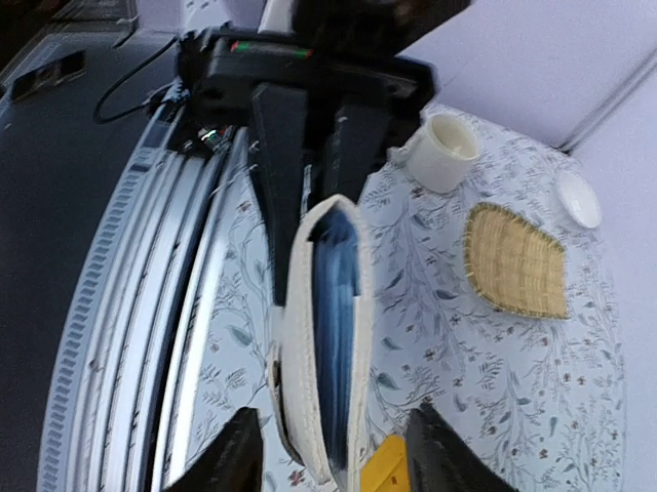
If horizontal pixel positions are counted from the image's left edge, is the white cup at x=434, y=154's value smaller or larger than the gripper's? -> Larger
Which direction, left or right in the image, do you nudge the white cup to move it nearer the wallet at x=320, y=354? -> Left
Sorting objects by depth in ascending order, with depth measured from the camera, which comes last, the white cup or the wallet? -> The white cup
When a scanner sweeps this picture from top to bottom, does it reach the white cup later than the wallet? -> No
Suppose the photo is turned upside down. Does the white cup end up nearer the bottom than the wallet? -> Yes
